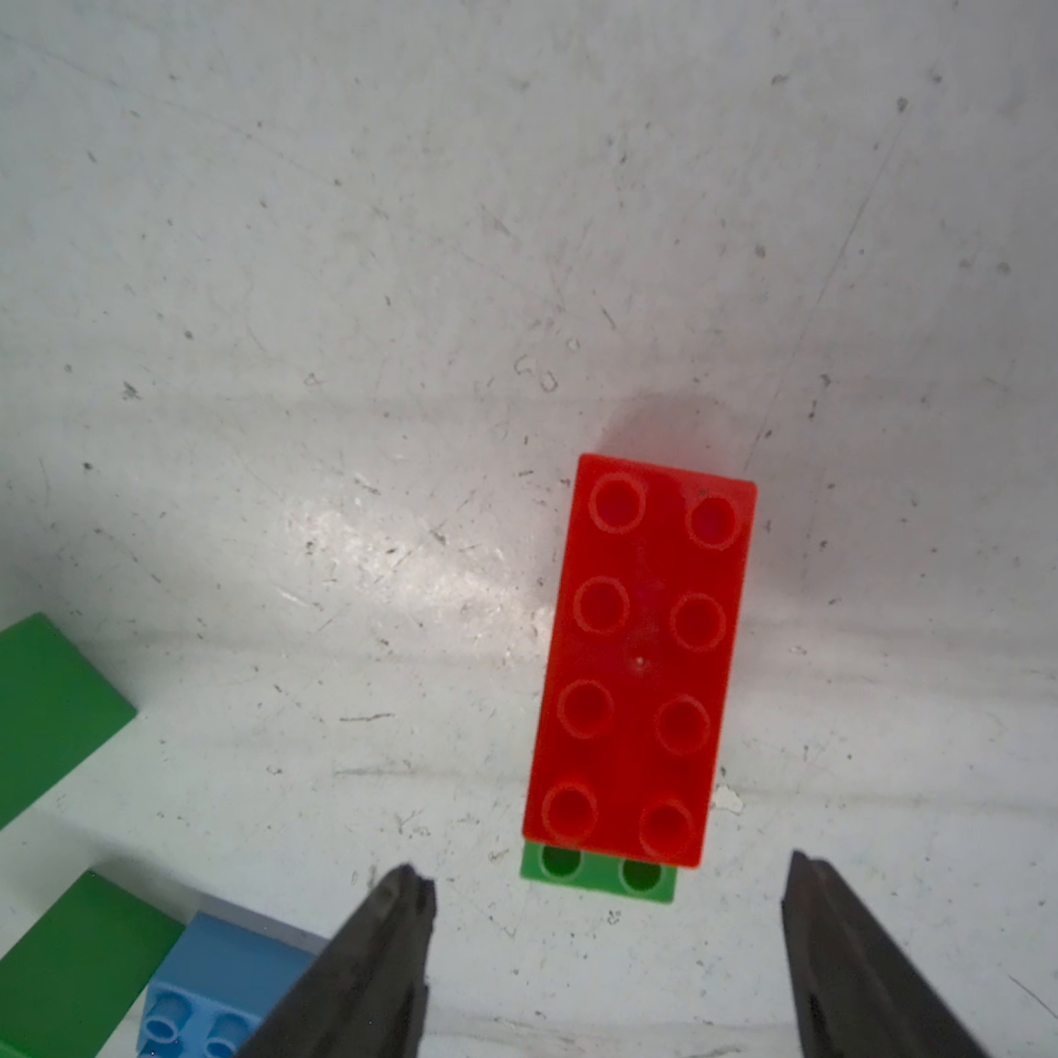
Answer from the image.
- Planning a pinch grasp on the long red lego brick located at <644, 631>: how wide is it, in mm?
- 30 millimeters
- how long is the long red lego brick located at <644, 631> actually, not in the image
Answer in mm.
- 62 millimeters
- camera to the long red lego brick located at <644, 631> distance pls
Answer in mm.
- 103 millimeters
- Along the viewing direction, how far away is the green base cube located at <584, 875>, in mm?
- 116 millimeters
